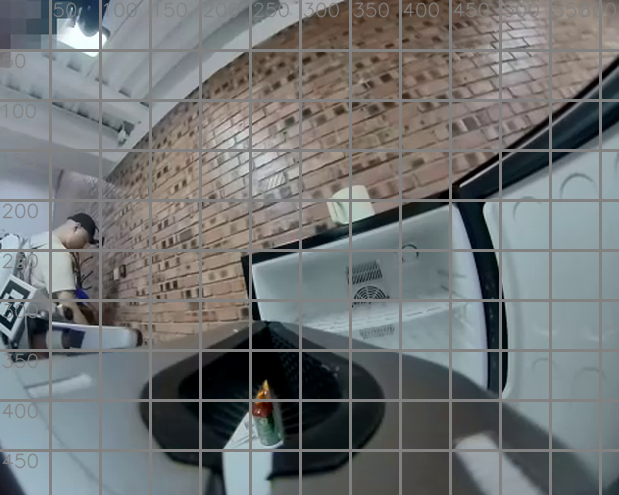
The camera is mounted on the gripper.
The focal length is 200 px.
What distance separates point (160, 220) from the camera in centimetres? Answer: 96.6 centimeters
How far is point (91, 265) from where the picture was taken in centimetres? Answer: 136.5 centimeters
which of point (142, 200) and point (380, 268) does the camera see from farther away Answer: point (142, 200)
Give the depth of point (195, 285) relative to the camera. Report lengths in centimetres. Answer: 86.7 centimeters
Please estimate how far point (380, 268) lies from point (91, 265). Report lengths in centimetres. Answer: 258.5 centimeters
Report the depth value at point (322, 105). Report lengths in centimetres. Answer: 69.4 centimeters
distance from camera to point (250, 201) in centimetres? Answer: 78.2 centimeters
